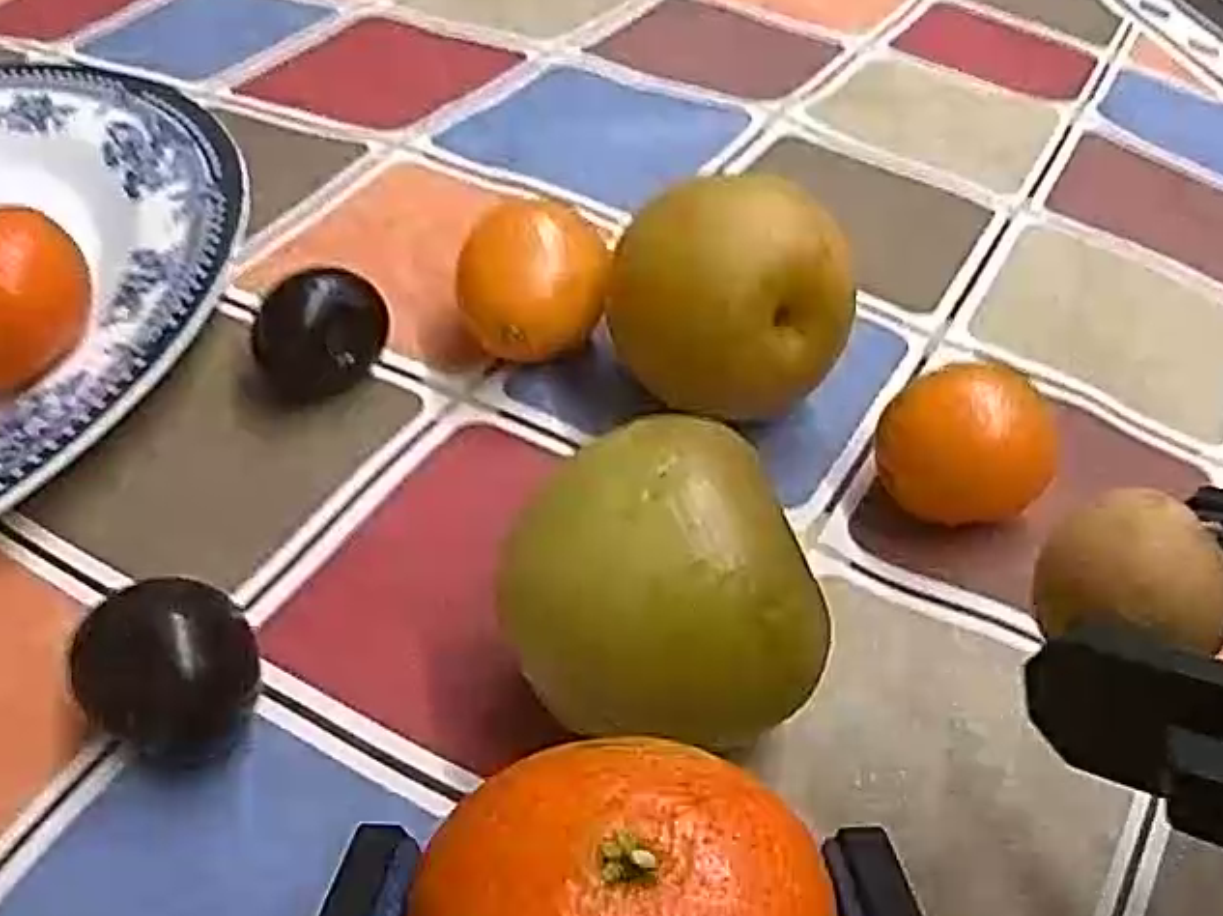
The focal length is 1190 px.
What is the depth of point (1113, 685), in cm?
12.6
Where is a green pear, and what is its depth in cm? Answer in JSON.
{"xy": [657, 592], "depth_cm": 15.6}
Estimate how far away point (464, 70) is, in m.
0.34
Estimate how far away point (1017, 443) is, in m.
0.21
